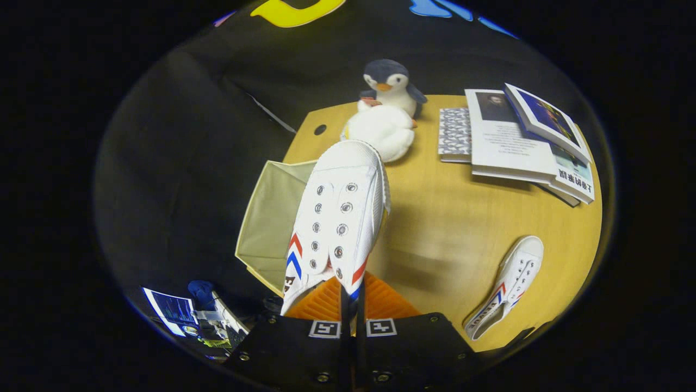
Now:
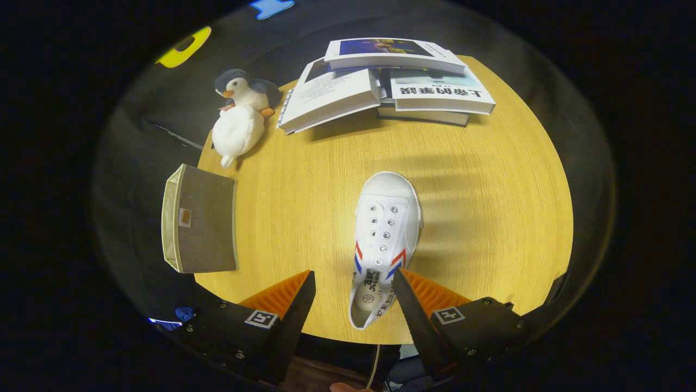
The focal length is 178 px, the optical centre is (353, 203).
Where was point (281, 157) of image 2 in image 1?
[436, 184]
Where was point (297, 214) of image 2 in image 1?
[446, 250]
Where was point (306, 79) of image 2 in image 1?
[483, 116]
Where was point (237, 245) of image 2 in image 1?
hidden
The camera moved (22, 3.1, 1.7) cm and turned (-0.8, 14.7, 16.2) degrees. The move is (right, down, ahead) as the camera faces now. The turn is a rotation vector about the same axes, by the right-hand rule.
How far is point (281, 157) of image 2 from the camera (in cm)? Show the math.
Same point in image 1: (436, 184)
Lens distortion: too large to triangulate
Depth by eye ≈ 35.5 cm
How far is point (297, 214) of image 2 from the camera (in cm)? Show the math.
Same point in image 1: (446, 250)
Lens distortion: too large to triangulate
Depth by eye ≈ 31.7 cm
